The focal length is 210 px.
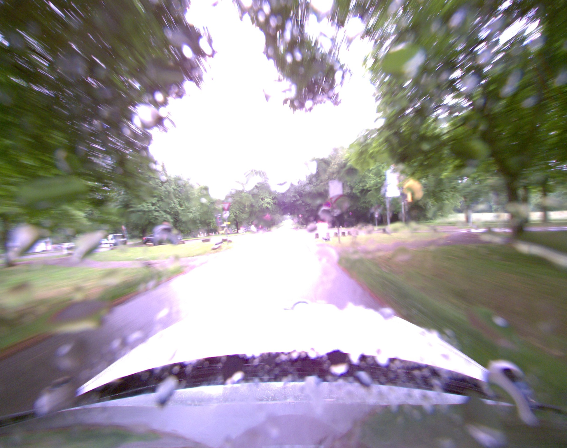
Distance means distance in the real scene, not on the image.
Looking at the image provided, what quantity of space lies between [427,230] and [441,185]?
1306 cm

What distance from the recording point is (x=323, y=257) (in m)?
8.91

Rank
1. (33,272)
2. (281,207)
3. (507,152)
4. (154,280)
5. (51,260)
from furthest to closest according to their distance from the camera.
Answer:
(281,207), (51,260), (33,272), (507,152), (154,280)

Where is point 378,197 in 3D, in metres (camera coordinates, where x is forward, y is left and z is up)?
(36.87, -15.85, 4.33)

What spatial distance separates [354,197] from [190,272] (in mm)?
46424

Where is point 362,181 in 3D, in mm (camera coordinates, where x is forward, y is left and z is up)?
(41987, -14810, 8052)

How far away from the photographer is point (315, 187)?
50.3 m

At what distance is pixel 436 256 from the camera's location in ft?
26.7

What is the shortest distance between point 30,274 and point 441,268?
64.4ft

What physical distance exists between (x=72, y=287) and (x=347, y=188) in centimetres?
4388

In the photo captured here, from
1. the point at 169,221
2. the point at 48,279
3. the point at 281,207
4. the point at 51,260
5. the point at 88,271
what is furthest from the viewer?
the point at 281,207

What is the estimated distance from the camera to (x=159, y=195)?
6684mm

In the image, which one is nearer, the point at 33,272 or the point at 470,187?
the point at 33,272

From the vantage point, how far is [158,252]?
18.0 meters

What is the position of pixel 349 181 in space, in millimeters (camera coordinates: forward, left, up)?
(43434, -12581, 8276)

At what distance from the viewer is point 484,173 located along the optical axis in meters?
15.7

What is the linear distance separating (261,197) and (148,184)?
49695 mm

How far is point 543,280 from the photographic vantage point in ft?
15.5

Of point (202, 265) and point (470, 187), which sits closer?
point (202, 265)

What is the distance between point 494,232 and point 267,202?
40999 mm

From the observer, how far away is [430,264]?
23.8 ft

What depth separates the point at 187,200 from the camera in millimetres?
43844

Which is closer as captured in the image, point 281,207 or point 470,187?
point 470,187
